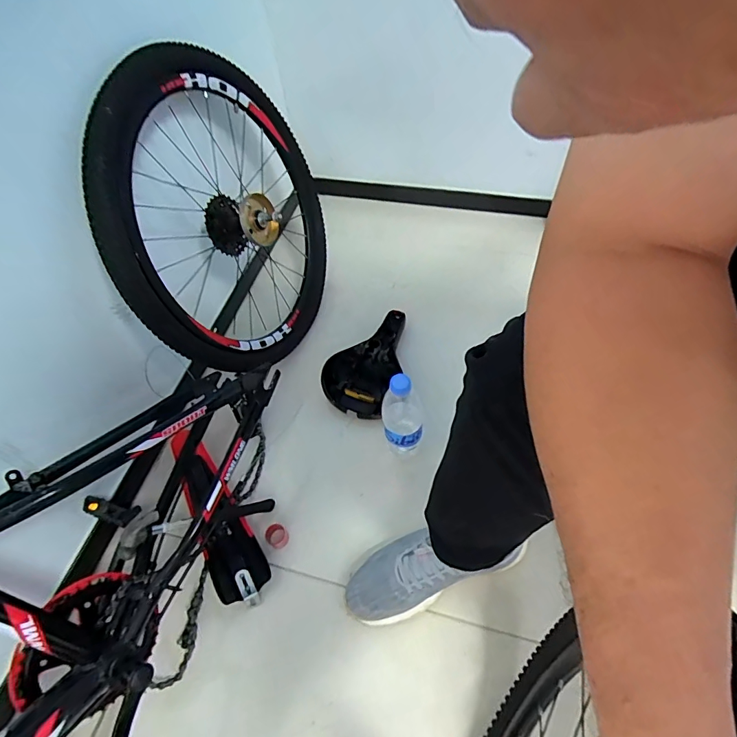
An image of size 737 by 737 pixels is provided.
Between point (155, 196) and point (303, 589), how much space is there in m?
0.623

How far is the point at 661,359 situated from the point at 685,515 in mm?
62

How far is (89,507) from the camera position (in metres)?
0.657

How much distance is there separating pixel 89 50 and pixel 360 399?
61.4 centimetres

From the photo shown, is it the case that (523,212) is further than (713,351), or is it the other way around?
(523,212)

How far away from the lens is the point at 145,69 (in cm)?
57.1

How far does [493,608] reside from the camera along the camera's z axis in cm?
62.9

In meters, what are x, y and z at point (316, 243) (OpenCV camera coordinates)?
(-0.117, -0.282, 0.987)

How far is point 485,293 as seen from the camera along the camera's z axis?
43.22 inches

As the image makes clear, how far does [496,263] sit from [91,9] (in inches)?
35.67

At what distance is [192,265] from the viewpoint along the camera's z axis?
0.675 metres

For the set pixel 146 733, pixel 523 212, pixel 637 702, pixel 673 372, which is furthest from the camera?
pixel 523 212

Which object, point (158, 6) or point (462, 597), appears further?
point (462, 597)

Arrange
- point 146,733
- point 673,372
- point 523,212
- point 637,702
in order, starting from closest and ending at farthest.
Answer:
point 637,702, point 673,372, point 146,733, point 523,212

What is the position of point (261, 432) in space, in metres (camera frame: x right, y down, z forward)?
(-0.197, 0.119, 0.806)

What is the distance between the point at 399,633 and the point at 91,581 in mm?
418

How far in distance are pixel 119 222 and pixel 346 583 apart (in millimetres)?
606

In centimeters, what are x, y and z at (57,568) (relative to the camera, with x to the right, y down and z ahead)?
(-45.2, 29.0, 63.5)

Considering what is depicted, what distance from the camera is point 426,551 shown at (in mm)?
601

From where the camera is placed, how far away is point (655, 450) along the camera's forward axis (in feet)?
0.575

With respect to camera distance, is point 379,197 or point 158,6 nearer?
point 158,6

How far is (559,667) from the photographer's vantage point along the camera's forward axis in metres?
0.485

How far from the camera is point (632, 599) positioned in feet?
0.538
